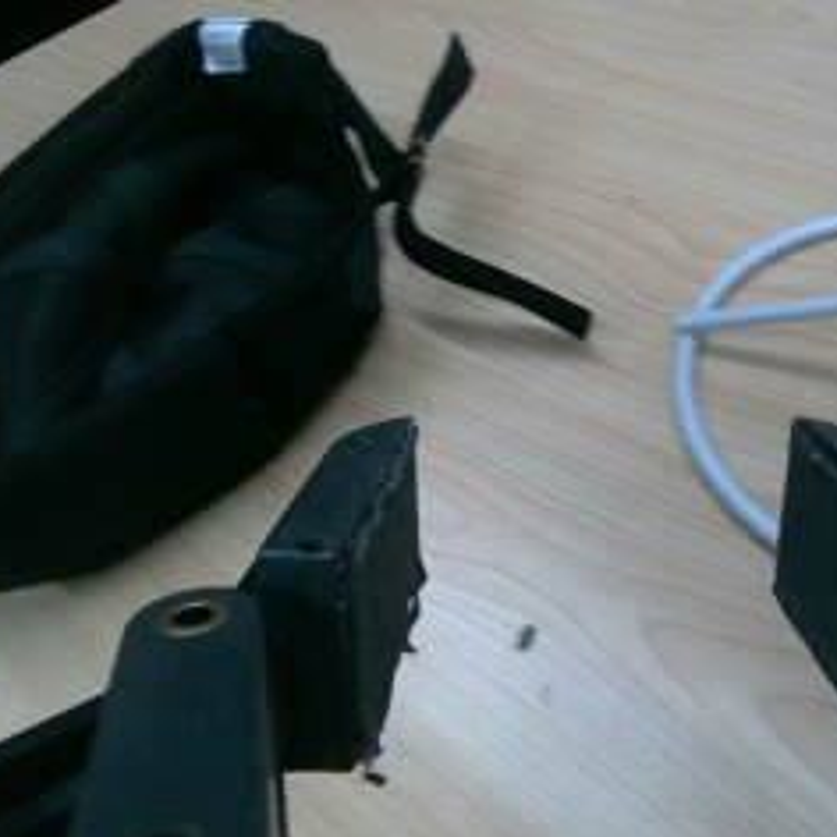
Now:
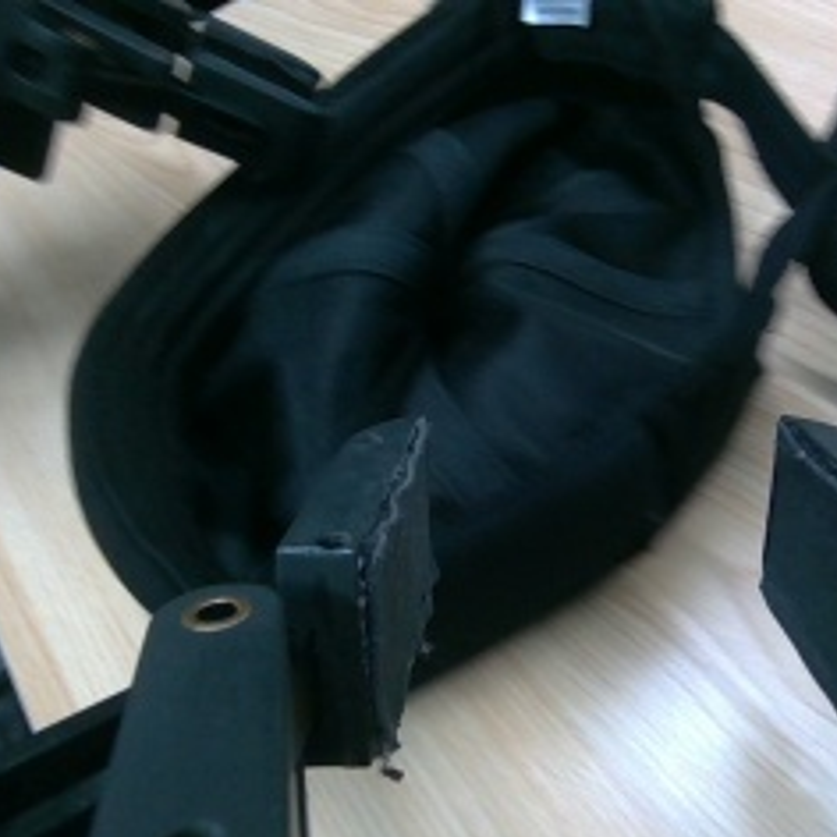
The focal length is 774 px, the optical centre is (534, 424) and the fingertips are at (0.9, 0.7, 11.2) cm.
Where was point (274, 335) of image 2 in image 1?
out of view
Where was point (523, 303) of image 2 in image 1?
[193, 283]
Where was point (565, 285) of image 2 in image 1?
[230, 268]
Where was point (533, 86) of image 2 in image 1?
[228, 123]
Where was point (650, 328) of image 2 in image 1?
[296, 292]
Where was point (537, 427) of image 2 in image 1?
[202, 371]
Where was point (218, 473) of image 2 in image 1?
out of view
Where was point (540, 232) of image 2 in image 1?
[220, 233]
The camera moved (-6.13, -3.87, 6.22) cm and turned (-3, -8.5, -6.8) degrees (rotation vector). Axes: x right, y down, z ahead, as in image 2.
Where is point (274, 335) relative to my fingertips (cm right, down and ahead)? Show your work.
Match in image 1: out of view, so can't triangulate
Estimated depth ≈ 19.2 cm
Right of the camera = (x − centre x) × depth ÷ focal length = (274 − 534) × 19.2 ÷ 774 = -6.4 cm
Down from the camera = (y − centre y) × depth ÷ focal length = (335 − 424) × 19.2 ÷ 774 = -2.2 cm
From the fingertips = (right, down, depth) − fingertips = (-6.4, -2.2, 19.2) − (0.9, 0.7, 11.2) = (-7.3, -2.9, 8.0) cm
Between the fingers? no
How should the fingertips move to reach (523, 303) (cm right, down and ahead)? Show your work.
Match in image 1: (193, 283)
Lens distortion: small
With the camera's turn undone = (193, 283) rotated by (3, 8.5, 6.8) degrees = (340, 217)
Parallax in x = 340 − 523 = -183 px
Pixels from centre = 340 − 534 = -194 px
Depth = (focal length × move right − pixels from centre × move ahead) ÷ parallax = (774 × (-6.13) − (-194) × 6.22) ÷ (-183) = (-4744.62 − (-1206.68)) ÷ (-183) = -3537.94 ÷ (-183) = 19.3 cm
Right of the camera = (x − centre x) × depth ÷ focal length = (523 − 534) × 19.3 ÷ 774 = -0.3 cm
Down from the camera = (y − centre y) × depth ÷ focal length = (303 − 424) × 19.3 ÷ 774 = -3.0 cm
From the fingertips = (right, down, depth) − fingertips = (-0.3, -3.0, 19.3) − (0.9, 0.7, 11.2) = (-1.2, -3.7, 8.1) cm
Between the fingers? no
